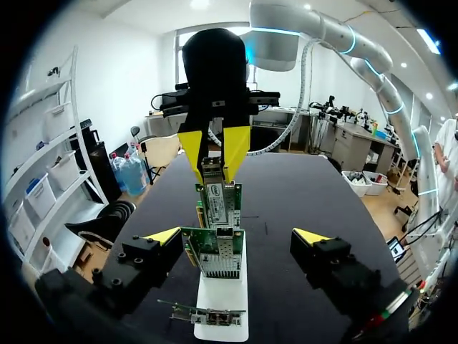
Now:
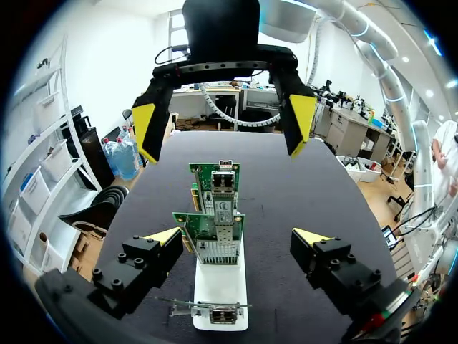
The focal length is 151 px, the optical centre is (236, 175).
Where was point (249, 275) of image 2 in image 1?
[251, 289]
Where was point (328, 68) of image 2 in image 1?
[330, 83]
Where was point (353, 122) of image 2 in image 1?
[357, 136]
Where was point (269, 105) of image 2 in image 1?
[274, 124]
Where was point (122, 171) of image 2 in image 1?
[129, 187]
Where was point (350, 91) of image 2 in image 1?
[353, 105]
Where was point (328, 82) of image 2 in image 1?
[331, 97]
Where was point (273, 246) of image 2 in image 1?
[275, 261]
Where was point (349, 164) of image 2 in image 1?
[355, 179]
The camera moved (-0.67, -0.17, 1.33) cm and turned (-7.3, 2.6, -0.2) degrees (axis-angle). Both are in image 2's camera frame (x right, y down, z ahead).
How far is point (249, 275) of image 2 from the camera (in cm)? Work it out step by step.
Same point in image 1: (251, 289)
Lens distortion: too large to triangulate
Depth ≈ 20.7 cm
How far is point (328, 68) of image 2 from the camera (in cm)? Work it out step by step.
Same point in image 1: (330, 83)
Lens distortion: too large to triangulate
Depth ≈ 193.9 cm
